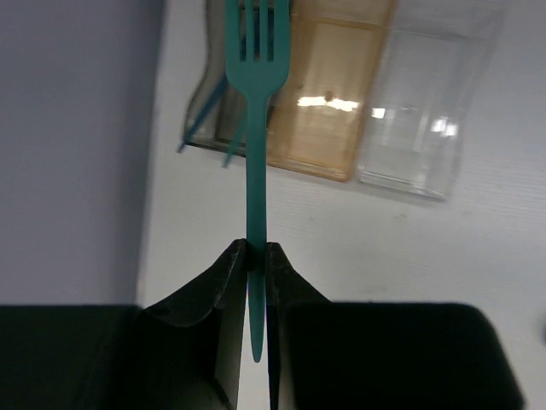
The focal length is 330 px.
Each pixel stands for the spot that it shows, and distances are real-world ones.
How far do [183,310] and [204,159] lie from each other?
1.081 feet

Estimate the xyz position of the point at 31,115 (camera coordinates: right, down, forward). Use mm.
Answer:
(-197, -78, 271)

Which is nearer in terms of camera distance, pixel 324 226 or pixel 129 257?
pixel 324 226

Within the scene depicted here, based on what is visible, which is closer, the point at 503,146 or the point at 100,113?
the point at 503,146

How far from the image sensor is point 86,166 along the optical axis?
0.341 metres

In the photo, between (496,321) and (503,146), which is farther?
(496,321)

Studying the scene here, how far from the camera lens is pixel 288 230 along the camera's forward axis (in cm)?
37.6

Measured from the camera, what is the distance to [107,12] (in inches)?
12.90

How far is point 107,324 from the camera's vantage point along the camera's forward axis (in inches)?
1.29

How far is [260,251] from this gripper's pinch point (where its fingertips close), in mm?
11

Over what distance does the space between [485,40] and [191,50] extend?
29.9 cm

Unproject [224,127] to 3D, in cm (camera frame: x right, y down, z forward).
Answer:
(-5.0, -9.3, 37.4)

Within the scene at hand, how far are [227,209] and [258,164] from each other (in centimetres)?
26.4

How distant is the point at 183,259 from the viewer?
16.15 inches

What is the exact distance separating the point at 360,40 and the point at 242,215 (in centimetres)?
22.1

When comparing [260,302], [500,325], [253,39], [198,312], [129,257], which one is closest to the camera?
[198,312]

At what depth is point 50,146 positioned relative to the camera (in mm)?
295

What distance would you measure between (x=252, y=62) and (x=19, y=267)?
291 mm

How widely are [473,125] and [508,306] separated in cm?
18.7

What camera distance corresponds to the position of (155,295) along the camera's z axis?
1.400 ft

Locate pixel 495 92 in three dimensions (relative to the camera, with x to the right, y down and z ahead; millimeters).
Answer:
(215, -112, 314)

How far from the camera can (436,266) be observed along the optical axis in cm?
34.7

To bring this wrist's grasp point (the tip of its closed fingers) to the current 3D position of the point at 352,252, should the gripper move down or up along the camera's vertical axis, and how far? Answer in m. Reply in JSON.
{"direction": "down", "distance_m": 0.029}

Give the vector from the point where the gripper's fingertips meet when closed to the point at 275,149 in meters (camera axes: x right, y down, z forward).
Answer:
(0.012, -0.084, 0.214)

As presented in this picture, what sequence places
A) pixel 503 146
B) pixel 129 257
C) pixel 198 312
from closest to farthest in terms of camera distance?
pixel 198 312 → pixel 503 146 → pixel 129 257

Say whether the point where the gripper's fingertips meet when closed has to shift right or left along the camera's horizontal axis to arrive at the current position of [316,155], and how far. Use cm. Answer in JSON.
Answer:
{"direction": "right", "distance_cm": 5.6}

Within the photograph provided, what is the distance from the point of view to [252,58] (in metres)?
0.117
